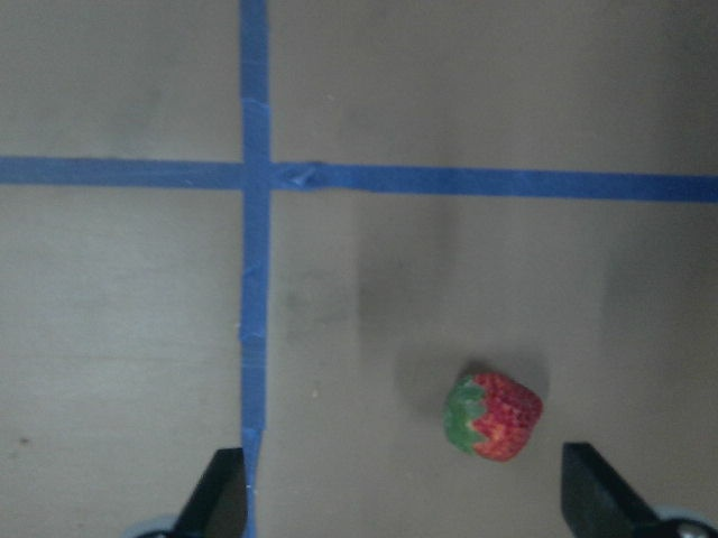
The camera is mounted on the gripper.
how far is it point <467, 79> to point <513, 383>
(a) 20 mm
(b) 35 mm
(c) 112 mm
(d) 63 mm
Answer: (c)
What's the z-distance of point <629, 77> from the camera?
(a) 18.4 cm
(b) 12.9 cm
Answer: (a)
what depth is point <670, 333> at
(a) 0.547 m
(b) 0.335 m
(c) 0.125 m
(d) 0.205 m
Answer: (d)
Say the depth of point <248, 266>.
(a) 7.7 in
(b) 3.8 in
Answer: (a)
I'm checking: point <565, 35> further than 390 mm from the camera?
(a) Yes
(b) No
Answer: (b)
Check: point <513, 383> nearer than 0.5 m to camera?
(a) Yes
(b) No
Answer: (a)
